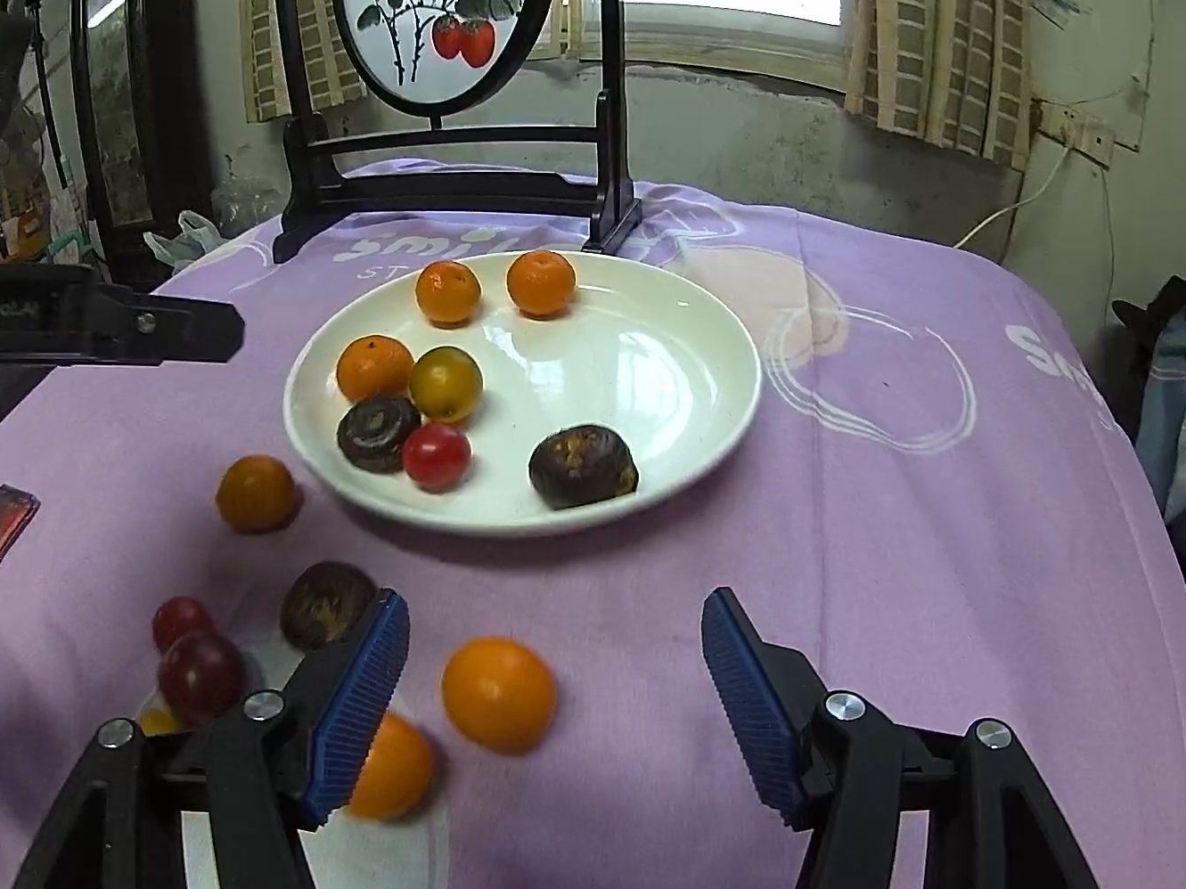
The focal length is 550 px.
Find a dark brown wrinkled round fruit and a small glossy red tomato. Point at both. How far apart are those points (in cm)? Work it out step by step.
Dark brown wrinkled round fruit: at (586, 463), depth ≈ 22.2 cm
Small glossy red tomato: at (437, 451), depth ≈ 23.8 cm
Gap across the image ≈ 6.4 cm
Depth gap = 23.8 - 22.2 = 1.6 cm
Distance = √(gap across the image² + depth gap²) = √(6.4² + 1.6²) = 6.6 cm
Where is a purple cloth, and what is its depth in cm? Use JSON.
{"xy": [933, 511], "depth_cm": 22.6}
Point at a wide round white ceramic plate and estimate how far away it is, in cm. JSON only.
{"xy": [645, 354], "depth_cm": 32.7}
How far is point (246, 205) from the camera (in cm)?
128.6
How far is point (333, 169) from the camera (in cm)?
53.7
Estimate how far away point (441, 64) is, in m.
0.388
